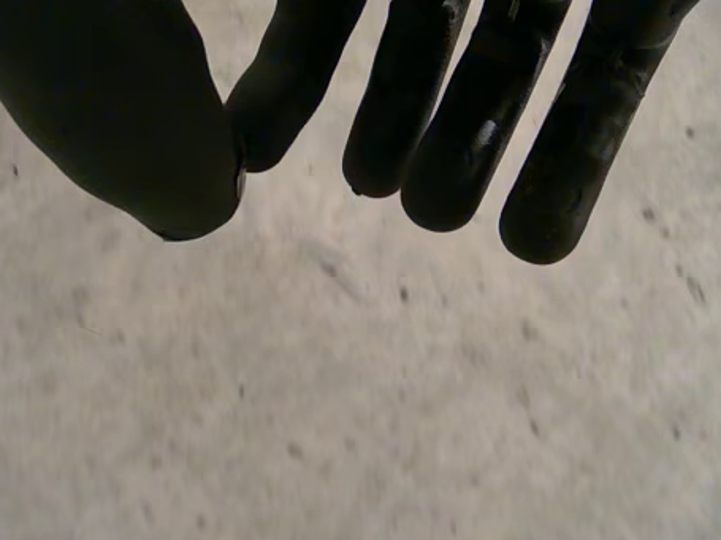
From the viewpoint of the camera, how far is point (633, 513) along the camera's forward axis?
18.79 inches

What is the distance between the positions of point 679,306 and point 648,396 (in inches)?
3.78

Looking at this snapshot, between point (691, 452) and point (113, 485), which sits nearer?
point (113, 485)

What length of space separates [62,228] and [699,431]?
54.0 centimetres

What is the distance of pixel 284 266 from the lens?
512 millimetres

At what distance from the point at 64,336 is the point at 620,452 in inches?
17.10

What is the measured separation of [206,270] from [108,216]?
9.3 centimetres

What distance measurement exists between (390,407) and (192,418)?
146 mm

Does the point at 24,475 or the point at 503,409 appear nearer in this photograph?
the point at 24,475

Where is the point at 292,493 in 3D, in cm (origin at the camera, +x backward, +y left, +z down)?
(-44.2, 4.8, 15.6)

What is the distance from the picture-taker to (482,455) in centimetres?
47.6

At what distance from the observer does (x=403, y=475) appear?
1.508ft

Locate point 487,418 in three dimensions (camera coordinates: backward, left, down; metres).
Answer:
(-0.488, -0.098, 0.115)

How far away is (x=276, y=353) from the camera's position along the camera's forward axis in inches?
18.93

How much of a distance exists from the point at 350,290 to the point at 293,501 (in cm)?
16.7

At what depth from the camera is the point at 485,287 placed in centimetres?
53.6

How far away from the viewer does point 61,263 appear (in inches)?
18.90

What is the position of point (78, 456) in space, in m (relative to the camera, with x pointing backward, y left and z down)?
(-0.427, 0.193, 0.128)

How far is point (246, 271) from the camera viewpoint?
504mm

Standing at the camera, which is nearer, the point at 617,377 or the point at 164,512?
the point at 164,512

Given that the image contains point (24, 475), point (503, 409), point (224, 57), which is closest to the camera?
point (24, 475)

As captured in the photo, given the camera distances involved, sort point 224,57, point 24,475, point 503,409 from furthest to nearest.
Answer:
point 224,57, point 503,409, point 24,475

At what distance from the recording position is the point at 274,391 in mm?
468
